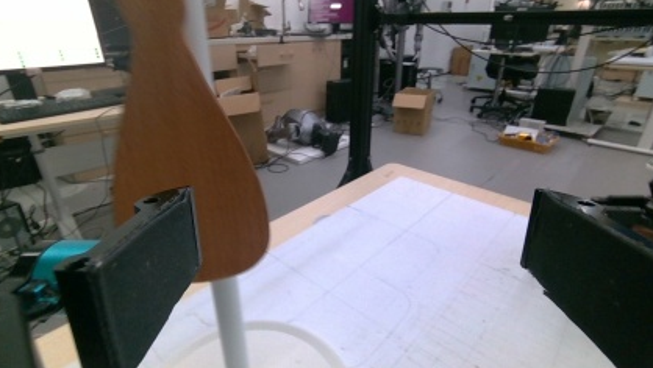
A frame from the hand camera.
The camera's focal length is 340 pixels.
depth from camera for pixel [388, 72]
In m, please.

Around 4.310 m.

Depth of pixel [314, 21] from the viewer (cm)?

Around 372.4 cm.

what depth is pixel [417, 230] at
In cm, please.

Around 59.6 cm.

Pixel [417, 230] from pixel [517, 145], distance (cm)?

Around 277.3 cm.

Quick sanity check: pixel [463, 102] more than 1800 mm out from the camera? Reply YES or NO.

YES.

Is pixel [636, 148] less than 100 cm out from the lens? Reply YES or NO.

NO.

